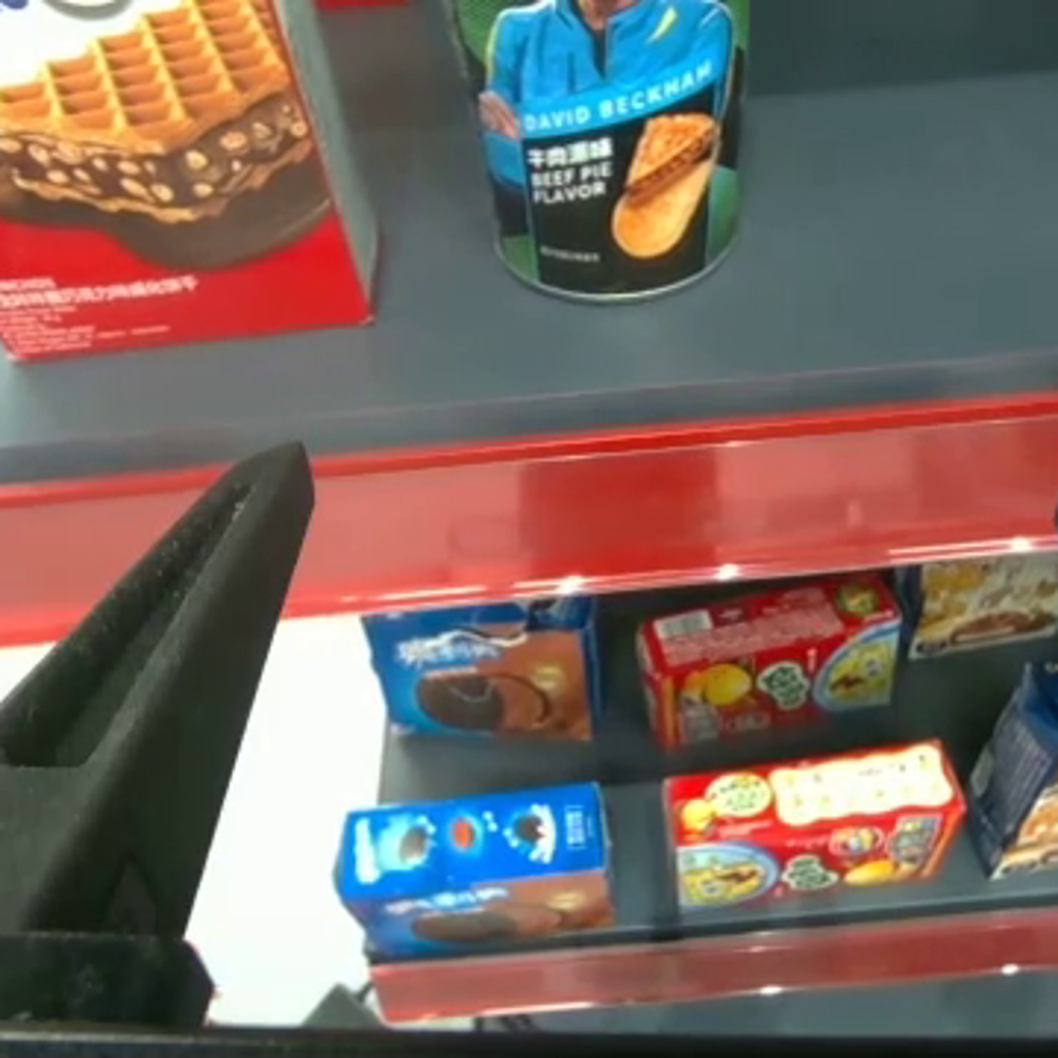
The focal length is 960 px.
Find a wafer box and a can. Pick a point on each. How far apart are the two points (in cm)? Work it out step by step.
Wafer box: pixel (101, 136), depth ≈ 19.6 cm
Can: pixel (603, 77), depth ≈ 19.9 cm
Offset across the image ≈ 10.4 cm
Depth offset = 19.9 − 19.6 = 0.3 cm
Straight-line distance = √(offset across the image² + depth offset²) = √(10.4² + 0.3²) = 10.4 cm
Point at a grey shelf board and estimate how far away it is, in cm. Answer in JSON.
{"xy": [1035, 224], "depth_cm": 25.3}
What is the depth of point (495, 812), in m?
0.492
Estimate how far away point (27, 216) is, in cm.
20.8
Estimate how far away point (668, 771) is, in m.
0.607
